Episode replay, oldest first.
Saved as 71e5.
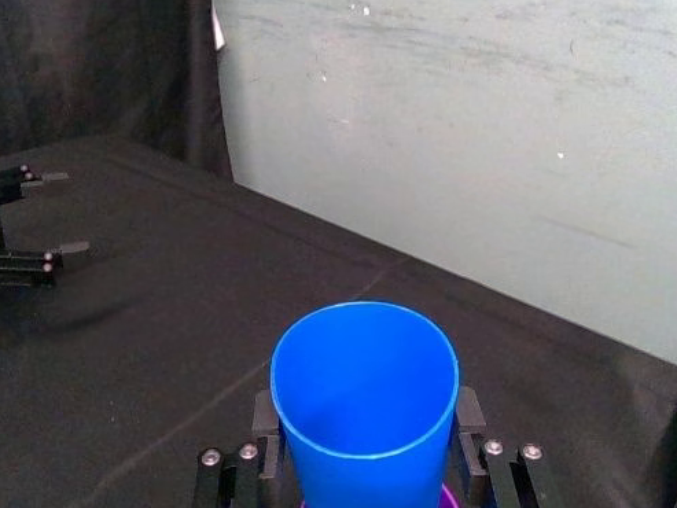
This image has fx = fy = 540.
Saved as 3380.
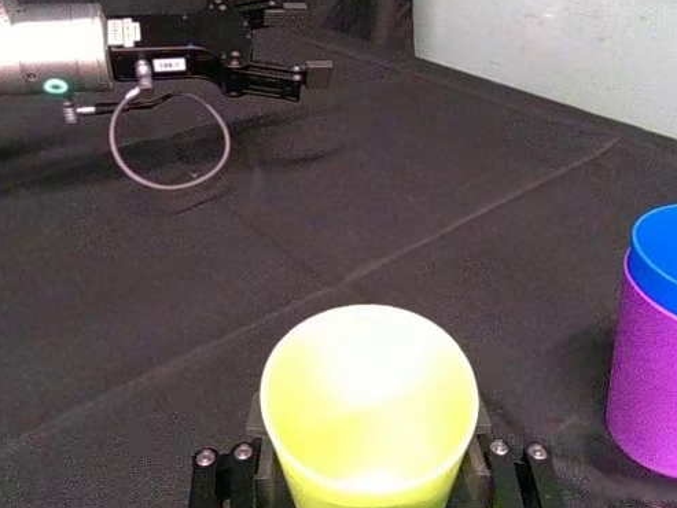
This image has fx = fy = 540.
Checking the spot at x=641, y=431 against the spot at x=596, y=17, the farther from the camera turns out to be the spot at x=596, y=17.
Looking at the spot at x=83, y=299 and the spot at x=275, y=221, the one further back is the spot at x=275, y=221.
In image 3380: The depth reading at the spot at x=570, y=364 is 26.2 cm.
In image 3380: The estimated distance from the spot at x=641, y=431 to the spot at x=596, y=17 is 70.1 cm.
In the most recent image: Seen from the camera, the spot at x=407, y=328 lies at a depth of 17.5 cm.
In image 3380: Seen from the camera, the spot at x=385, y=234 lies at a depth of 35.9 cm.
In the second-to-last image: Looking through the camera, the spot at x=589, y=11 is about 57.6 cm away.
